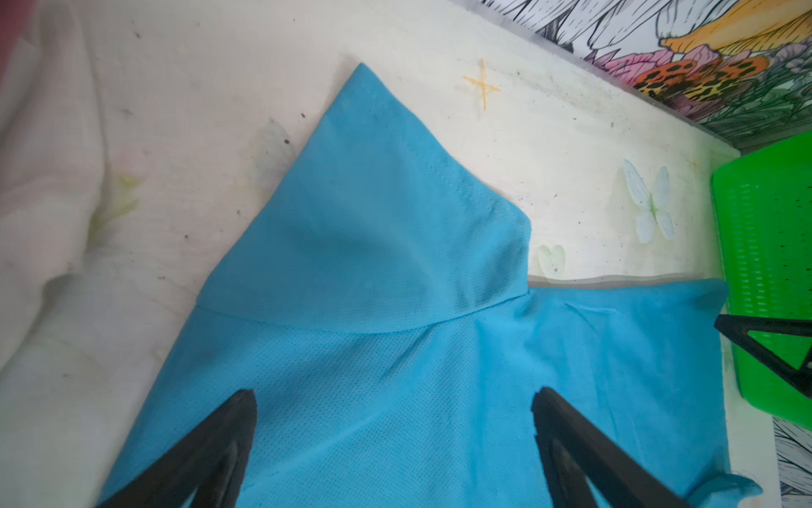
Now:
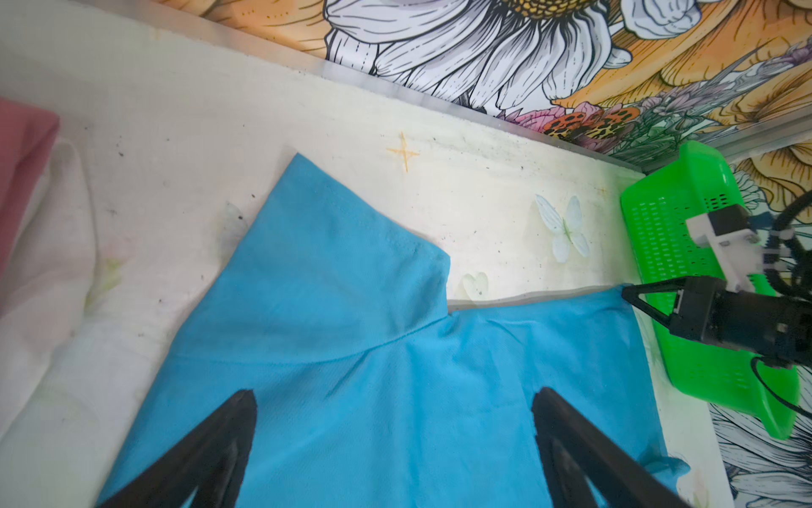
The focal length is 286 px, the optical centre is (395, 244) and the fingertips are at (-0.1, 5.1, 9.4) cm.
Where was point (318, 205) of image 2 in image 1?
[382, 137]
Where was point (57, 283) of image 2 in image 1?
[50, 196]
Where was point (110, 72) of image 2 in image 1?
out of view
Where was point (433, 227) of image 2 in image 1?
[510, 184]
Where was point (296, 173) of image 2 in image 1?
[357, 92]
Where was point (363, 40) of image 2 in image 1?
out of view
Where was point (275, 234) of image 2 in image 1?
[329, 167]
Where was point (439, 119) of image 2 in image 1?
[525, 49]
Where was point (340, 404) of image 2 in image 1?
[397, 386]
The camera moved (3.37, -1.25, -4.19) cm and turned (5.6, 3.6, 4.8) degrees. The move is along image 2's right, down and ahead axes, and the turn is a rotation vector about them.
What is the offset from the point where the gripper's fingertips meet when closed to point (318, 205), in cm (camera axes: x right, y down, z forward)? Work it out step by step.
In image 1: (382, 137)
Lens distortion: small
Without the rotation = (382, 137) rotated by (-5.6, -3.6, -4.8) degrees = (357, 169)
Shift in x = 357 − 318 = 39 px
Pixels from centre = 357 − 395 = -38 px
Depth = (focal length × move right − pixels from centre × move ahead) ÷ shift = (286 × 3.37 − (-38) × (-4.19)) ÷ 39 = (963.82 − 159.22) ÷ 39 = 804.6 ÷ 39 = 20.6 cm
Right of the camera ≈ -5.6 cm
Down from the camera ≈ -2.6 cm
From the fingertips = (right, down, depth) − fingertips = (-5.6, -2.6, 20.6) − (-0.1, 5.1, 9.4) = (-5.5, -7.7, 11.2) cm
Between the fingers? no
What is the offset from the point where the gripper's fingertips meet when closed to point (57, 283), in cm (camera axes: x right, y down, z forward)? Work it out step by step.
In image 1: (50, 196)
Lens distortion: small
Without the rotation = (50, 196) rotated by (-5.6, -3.6, -4.8) degrees = (3, 253)
Shift in x = 3 − 57 = -54 px
Pixels from centre = 3 − 395 = -392 px
Depth = (focal length × move right − pixels from centre × move ahead) ÷ shift = (286 × 3.37 − (-392) × (-4.19)) ÷ (-54) = (963.82 − 1642.48) ÷ (-54) = -678.66 ÷ (-54) = 12.6 cm
Right of the camera ≈ -15.0 cm
Down from the camera ≈ 1.6 cm
From the fingertips = (right, down, depth) − fingertips = (-15.0, 1.6, 12.6) − (-0.1, 5.1, 9.4) = (-14.9, -3.5, 3.2) cm
Between the fingers? no
